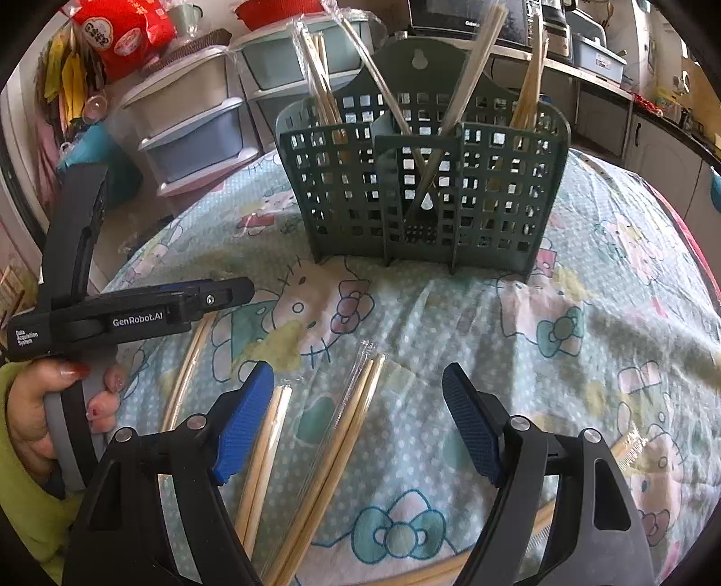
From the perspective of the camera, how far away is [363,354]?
15.7 cm

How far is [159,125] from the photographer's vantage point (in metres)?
0.505

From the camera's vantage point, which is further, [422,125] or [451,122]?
[422,125]

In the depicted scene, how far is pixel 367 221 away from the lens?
0.186m

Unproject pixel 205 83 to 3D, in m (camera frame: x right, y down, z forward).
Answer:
(-0.387, -0.542, 0.464)

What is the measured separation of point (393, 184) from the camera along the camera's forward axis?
6.26 inches

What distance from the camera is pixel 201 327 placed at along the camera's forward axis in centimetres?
18.7

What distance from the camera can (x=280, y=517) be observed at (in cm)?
9.9

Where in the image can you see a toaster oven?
(467, 18)

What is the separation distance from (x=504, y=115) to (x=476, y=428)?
206 mm

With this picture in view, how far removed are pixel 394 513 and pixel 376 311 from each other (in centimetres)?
11.9

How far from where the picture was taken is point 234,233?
272mm

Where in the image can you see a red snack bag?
(121, 31)

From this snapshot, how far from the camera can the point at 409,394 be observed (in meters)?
0.137

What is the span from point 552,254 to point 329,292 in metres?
0.185

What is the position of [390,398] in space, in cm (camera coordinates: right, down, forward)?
(1.7, 5.3, 13.6)

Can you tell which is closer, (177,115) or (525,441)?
(525,441)

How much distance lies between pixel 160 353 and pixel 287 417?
0.126m

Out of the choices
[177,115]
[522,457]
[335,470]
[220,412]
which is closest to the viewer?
[522,457]
